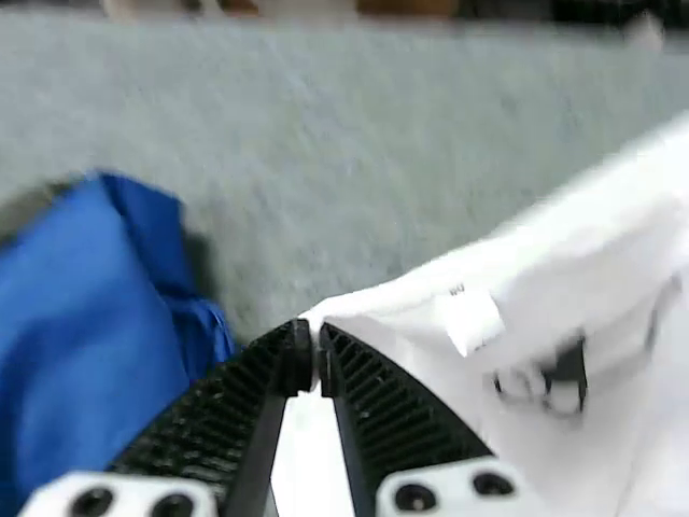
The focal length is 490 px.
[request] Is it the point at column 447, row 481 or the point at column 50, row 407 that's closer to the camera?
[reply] the point at column 447, row 481
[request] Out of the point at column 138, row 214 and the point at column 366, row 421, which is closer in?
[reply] the point at column 366, row 421
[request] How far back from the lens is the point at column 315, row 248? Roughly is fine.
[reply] 28 cm
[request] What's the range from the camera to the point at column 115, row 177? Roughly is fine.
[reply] 24 cm
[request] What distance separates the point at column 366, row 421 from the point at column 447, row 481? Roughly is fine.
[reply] 2 cm
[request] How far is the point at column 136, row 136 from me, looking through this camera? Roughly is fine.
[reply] 33 cm
